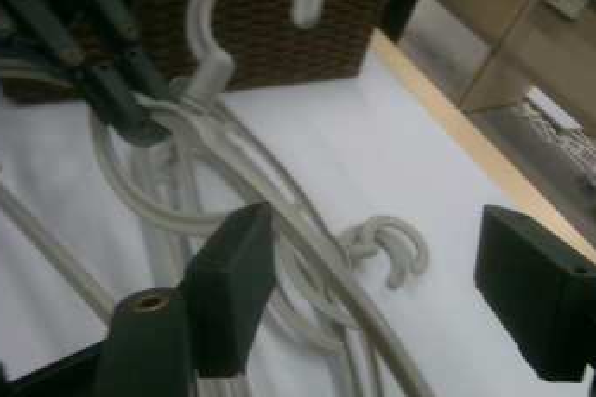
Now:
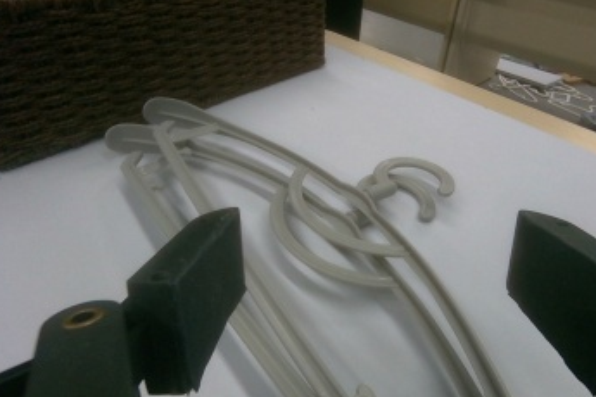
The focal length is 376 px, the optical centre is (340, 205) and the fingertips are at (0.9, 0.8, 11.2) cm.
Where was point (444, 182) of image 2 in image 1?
[421, 257]
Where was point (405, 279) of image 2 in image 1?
[353, 349]
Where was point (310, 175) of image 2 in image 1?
[305, 212]
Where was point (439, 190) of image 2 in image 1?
[414, 265]
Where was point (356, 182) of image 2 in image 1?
[343, 231]
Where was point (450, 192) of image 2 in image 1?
[422, 270]
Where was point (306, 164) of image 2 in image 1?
[304, 199]
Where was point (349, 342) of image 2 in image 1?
[288, 387]
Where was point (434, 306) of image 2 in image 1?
[366, 375]
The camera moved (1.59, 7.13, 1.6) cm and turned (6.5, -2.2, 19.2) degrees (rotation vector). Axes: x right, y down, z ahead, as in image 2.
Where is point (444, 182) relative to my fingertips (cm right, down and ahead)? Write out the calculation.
Same point in image 1: (421, 257)
Lens distortion: small
Corrected for the turn = (421, 257) rotated by (-6.5, 2.2, -19.2) degrees = (458, 268)
Disparity in y = 268 - 182 = 86 px
Pixels from centre = 268 - 205 = 63 px
Depth = (focal length * move down - pixels from centre * move ahead) / disparity = (376 * 7.13 - 63 * 1.6) / 86 = (2680.88 - 100.8) / 86 = 2580.08 / 86 = 30.0 cm
Right of the camera = (x - centre x) * depth / focal length = (444 - 340) * 30.0 / 376 = 8.3 cm
Down from the camera = (y - centre y) * depth / focal length = (182 - 205) * 30.0 / 376 = -1.8 cm
Offset = (right, down, depth) - fingertips = (8.3, -1.8, 30.0) - (0.9, 0.8, 11.2) = (7.4, -2.6, 18.8) cm
Would closing now pinch that exact spot? no
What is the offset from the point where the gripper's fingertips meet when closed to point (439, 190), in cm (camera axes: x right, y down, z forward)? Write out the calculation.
Same point in image 1: (414, 265)
Lens distortion: small
Corrected for the turn = (414, 265) rotated by (-6.5, 2.2, -19.2) degrees = (454, 278)
Disparity in y = 278 - 190 = 88 px
Pixels from centre = 278 - 205 = 73 px
Depth = (focal length * move down - pixels from centre * move ahead) / disparity = (376 * 7.13 - 73 * 1.6) / 88 = (2680.88 - 116.8) / 88 = 2564.08 / 88 = 29.1 cm
Right of the camera = (x - centre x) * depth / focal length = (439 - 340) * 29.1 / 376 = 7.7 cm
Down from the camera = (y - centre y) * depth / focal length = (190 - 205) * 29.1 / 376 = -1.2 cm
Offset = (right, down, depth) - fingertips = (7.7, -1.2, 29.1) - (0.9, 0.8, 11.2) = (6.8, -2.0, 17.9) cm
Would closing now pinch that exact spot? no
